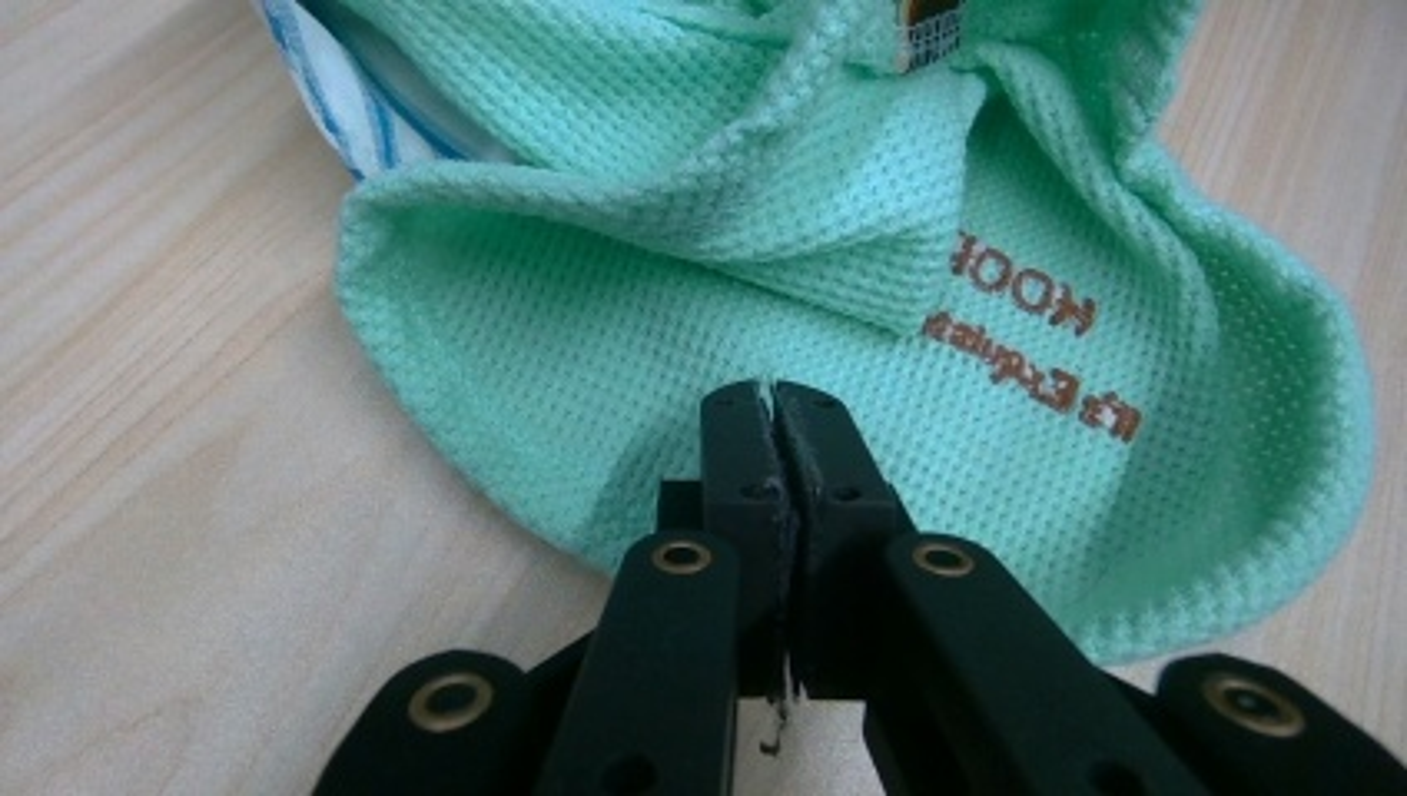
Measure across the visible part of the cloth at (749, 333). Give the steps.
Actual size ~ 14.5 cm
Edges: (360, 333), (1355, 333)
Apparent size = 1355 - 360 = 995 px
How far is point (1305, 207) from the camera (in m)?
0.146
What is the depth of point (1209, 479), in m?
0.116
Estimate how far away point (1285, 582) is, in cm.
10.1
